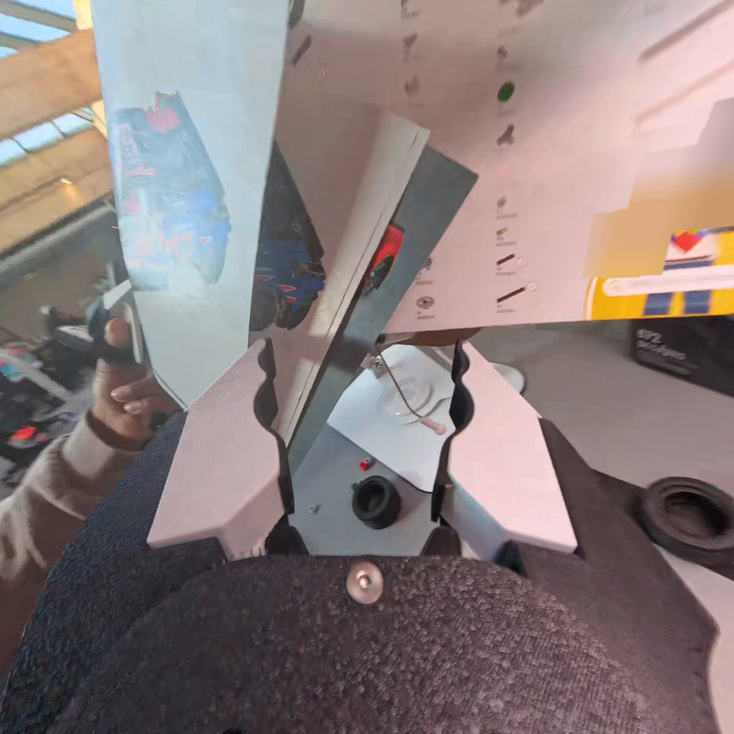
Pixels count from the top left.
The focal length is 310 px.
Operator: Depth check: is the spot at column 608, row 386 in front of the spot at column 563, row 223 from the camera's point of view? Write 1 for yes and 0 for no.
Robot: 0
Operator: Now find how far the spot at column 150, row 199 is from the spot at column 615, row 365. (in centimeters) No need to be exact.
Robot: 37 cm
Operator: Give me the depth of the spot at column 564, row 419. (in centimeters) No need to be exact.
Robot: 27 cm
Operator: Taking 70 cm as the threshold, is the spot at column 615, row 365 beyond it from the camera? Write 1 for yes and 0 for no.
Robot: 0
